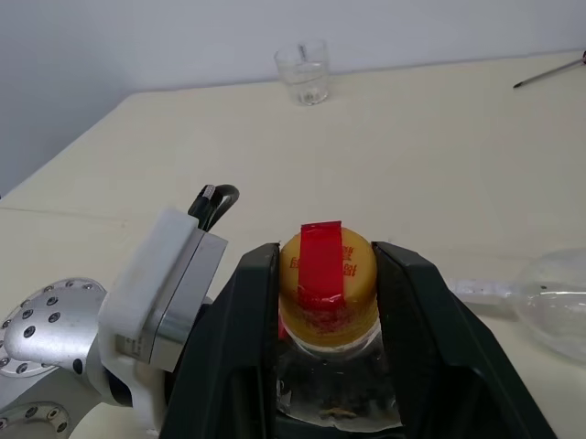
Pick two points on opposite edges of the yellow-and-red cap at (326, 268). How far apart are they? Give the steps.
Real size: about 3.4 cm
Opposite edges: (325, 223), (330, 347)
Apparent size = sqrt((330 - 325)^2 + (347 - 223)^2) = 124 px
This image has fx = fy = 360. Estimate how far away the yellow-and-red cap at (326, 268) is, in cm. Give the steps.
Depth = focal length * real size / apparent size = 360 * 3.4 / 124 = 9.9 cm
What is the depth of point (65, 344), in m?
0.169
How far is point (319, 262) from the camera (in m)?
0.094
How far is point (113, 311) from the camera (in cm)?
10.3
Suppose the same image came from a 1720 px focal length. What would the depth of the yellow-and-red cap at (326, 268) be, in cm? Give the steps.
Depth = focal length * real size / apparent size = 1720 * 3.4 / 124 = 47.2 cm
